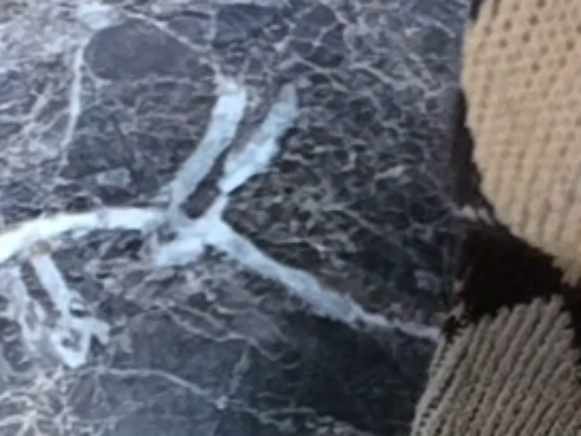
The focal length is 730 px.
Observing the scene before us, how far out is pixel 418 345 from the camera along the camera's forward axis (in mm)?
106

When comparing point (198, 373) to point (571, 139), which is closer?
point (571, 139)

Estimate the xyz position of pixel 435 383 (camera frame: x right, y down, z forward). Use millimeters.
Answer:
(20, 22, 96)

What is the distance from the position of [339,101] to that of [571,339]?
53 mm

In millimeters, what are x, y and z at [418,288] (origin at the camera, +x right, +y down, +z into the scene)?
(19, 10, 107)

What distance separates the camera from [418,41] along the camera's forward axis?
0.112 m

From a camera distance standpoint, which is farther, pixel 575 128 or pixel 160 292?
pixel 160 292

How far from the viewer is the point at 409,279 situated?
0.353 feet

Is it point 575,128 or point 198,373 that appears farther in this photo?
point 198,373

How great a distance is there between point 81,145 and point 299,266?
0.044 meters

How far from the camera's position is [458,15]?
112mm

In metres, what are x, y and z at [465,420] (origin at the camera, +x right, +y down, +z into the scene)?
(0.023, 0.026, 0.091)

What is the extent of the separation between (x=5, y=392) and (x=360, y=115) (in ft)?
0.254

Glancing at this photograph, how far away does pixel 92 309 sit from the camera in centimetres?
11.9

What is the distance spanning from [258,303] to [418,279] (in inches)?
0.98

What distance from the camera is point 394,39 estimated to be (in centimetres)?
11.3

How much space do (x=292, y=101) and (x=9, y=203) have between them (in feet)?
0.176

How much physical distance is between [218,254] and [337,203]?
0.067ft

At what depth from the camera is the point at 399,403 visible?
10.6 centimetres

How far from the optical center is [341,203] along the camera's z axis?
112 millimetres

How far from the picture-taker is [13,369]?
0.121 meters
